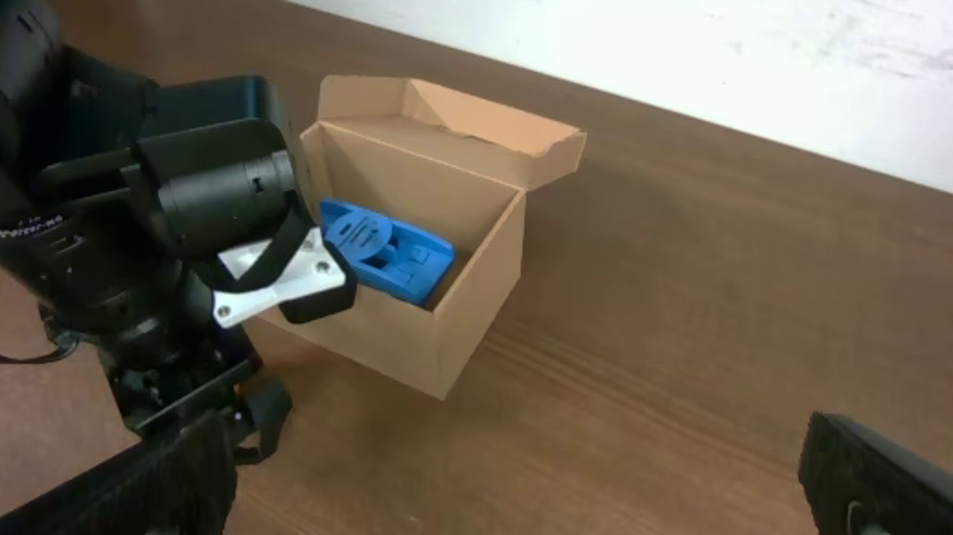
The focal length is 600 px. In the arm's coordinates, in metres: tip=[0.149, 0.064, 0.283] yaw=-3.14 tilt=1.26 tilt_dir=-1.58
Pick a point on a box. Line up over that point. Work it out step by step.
Box: at (436, 157)
Where the gripper would land: below the image
Offset right in the image: about -0.061 m
Offset up in the image: about 0.344 m
Image right, in the arm's axes = (cos(yaw), sin(yaw)) = (cos(-3.14), sin(-3.14)) = (-1.000, -0.002)
Image up, in the arm's axes = (-sin(yaw), cos(yaw)) = (0.002, -1.000)
Move = offset right * image right + offset up * image up = -0.061 * (-1.000, -0.002) + 0.344 * (0.002, -1.000) = (0.062, -0.344) m
New position = tip + move = (0.149, 0.064) + (0.062, -0.344) = (0.211, -0.280) m
Distance to move = sqrt(0.062^2 + (-0.344)^2) = 0.350 m
Lined up before the move (within 0.02 m)? 0.350 >= 0.02, so no
